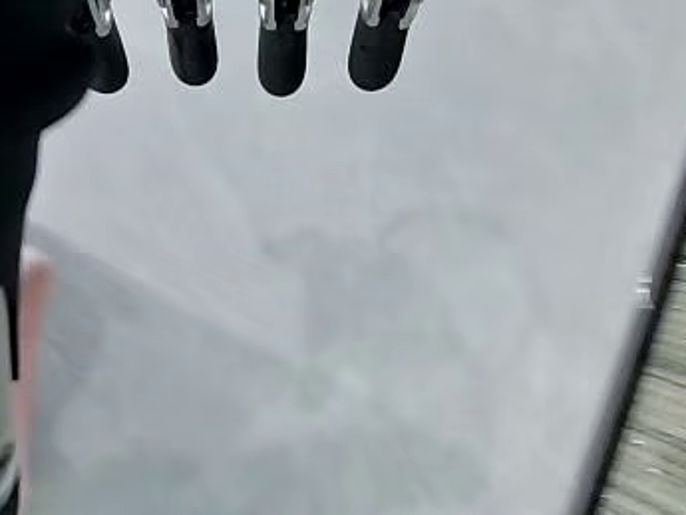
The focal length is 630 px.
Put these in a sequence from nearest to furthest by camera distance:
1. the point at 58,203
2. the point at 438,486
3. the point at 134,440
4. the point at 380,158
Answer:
the point at 58,203 → the point at 134,440 → the point at 380,158 → the point at 438,486

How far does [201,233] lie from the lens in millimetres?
367

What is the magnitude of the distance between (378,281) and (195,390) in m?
0.157

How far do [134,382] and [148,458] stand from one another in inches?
2.06

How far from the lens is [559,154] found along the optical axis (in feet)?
1.844

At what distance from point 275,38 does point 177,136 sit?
0.189 meters

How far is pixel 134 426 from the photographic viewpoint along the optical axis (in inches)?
14.30

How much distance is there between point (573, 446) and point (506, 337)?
0.180 metres

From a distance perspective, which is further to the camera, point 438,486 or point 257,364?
point 438,486

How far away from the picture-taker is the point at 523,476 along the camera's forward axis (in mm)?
632

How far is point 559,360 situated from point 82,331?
454 mm

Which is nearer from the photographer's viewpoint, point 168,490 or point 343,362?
point 168,490

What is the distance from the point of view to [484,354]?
21.89 inches

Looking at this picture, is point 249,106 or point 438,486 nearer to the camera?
point 249,106

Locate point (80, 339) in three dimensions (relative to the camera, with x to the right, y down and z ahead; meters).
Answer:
(-0.146, 0.046, 0.331)

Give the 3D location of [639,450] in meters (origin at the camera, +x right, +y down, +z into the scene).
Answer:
(0.300, 0.199, 0.712)

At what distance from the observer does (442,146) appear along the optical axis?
47.7 centimetres

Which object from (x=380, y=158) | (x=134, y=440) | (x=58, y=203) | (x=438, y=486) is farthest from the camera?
(x=438, y=486)

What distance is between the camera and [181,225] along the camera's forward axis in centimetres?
35.7

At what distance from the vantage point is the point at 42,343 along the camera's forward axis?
31.7 centimetres

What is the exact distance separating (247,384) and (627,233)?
0.420 metres

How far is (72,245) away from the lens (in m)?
0.318

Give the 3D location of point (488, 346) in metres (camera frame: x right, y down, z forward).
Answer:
(0.119, 0.075, 0.558)
